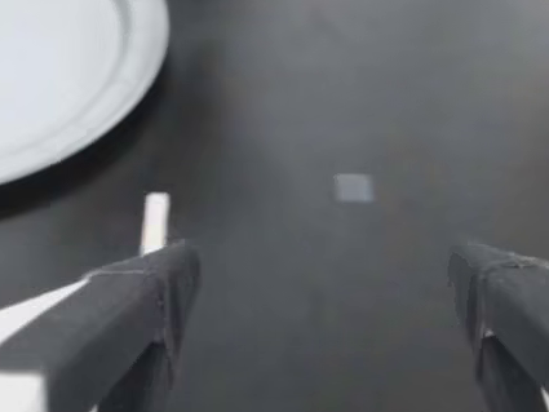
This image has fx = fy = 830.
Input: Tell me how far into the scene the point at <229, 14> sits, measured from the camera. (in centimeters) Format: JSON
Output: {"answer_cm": 50.9}
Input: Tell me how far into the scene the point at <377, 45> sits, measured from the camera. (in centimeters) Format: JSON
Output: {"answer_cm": 50.9}
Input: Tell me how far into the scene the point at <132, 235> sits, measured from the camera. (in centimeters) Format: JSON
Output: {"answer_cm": 40.9}
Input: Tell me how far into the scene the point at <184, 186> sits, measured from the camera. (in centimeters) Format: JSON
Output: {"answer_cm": 43.0}
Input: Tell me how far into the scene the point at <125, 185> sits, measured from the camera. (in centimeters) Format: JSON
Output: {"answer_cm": 42.7}
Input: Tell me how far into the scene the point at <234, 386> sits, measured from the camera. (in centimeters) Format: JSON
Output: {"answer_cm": 36.9}
